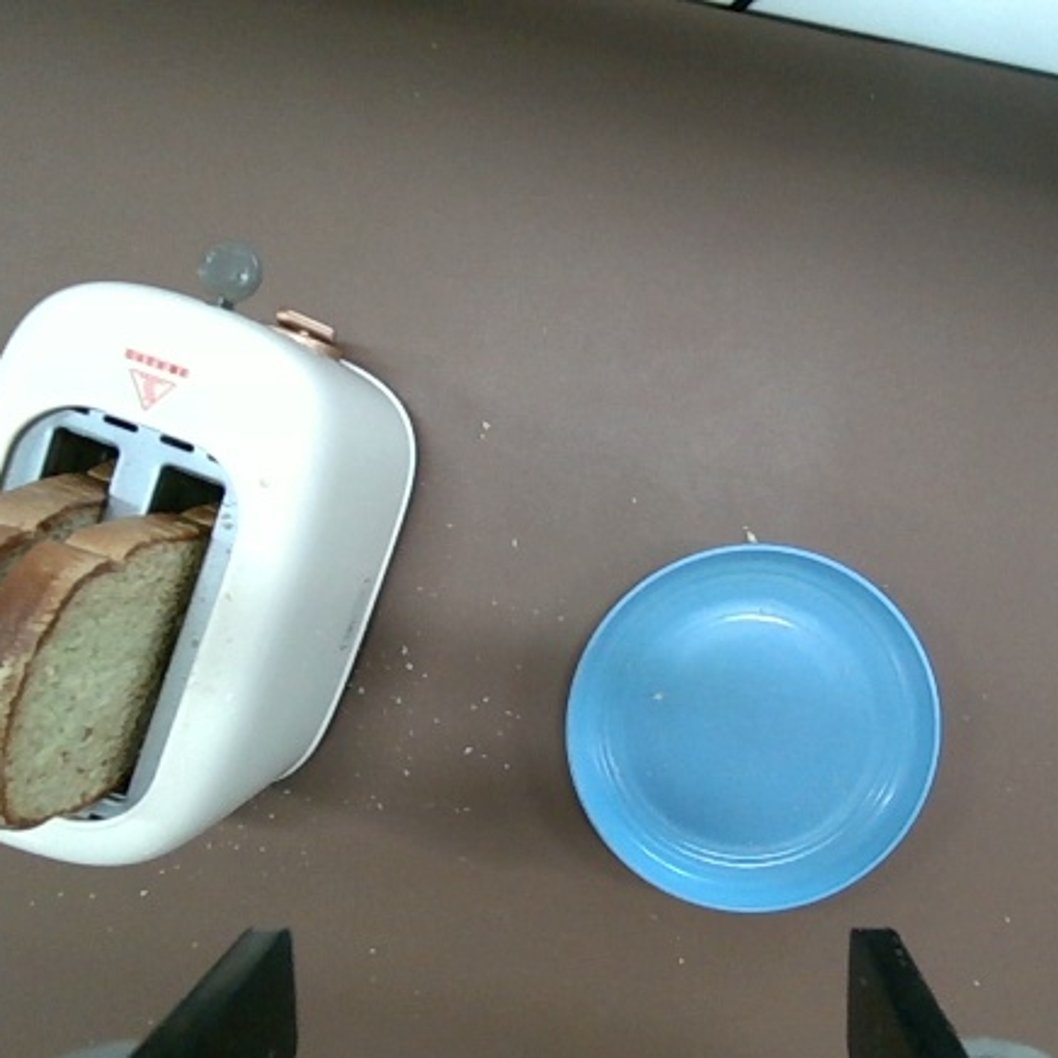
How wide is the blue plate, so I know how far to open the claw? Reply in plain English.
That'd be about 19.7 cm.
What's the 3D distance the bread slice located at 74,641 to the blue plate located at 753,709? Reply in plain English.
About 32.9 cm.
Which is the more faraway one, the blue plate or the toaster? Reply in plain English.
The blue plate lies farther out.
